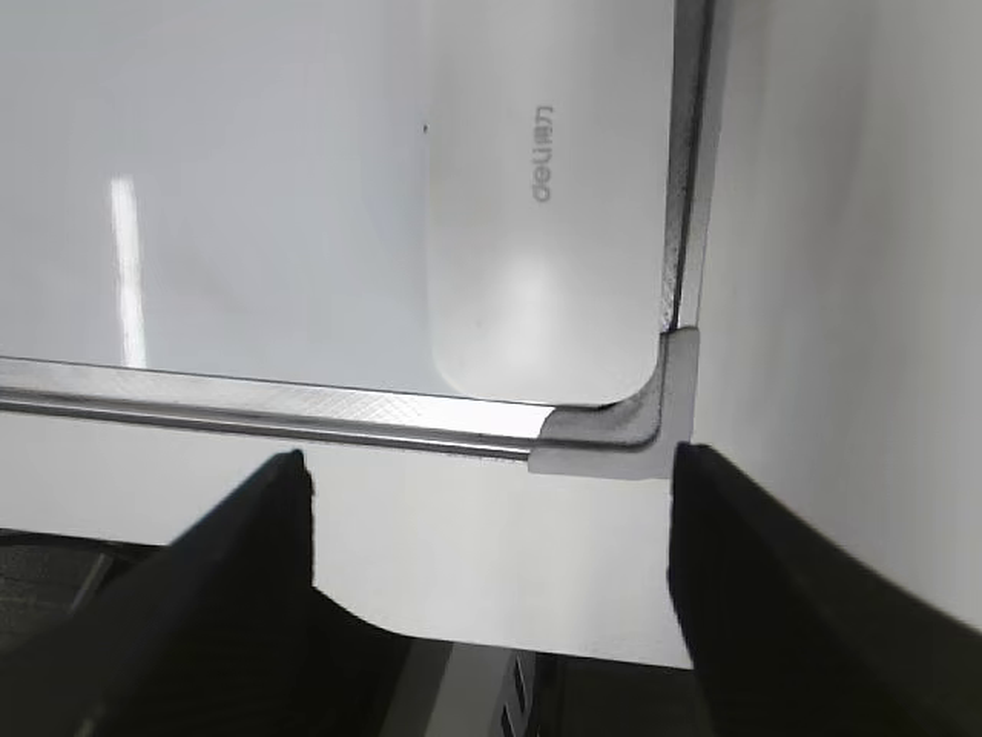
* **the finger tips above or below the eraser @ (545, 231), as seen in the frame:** Below
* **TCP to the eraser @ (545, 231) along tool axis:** 3in
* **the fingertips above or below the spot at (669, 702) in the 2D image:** Above
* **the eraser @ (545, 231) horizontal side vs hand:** Right
